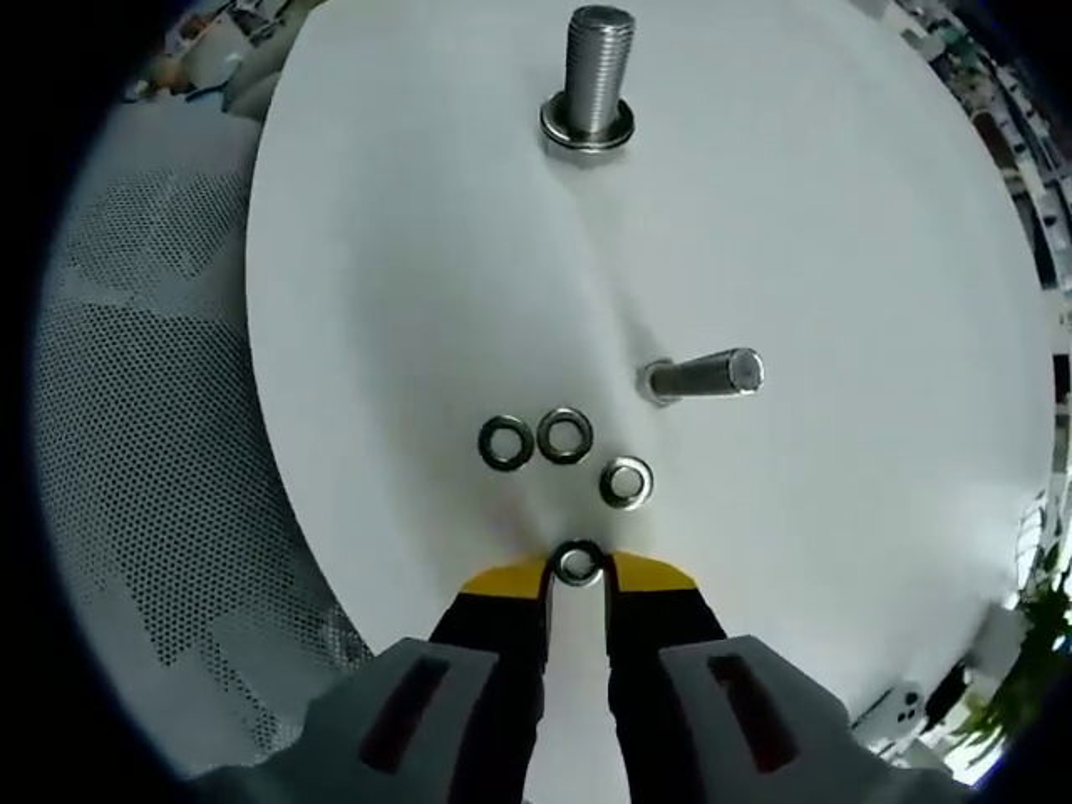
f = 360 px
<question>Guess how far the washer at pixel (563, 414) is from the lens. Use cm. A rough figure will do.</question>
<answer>12 centimeters</answer>
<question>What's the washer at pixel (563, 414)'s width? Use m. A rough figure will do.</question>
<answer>0.02 meters</answer>
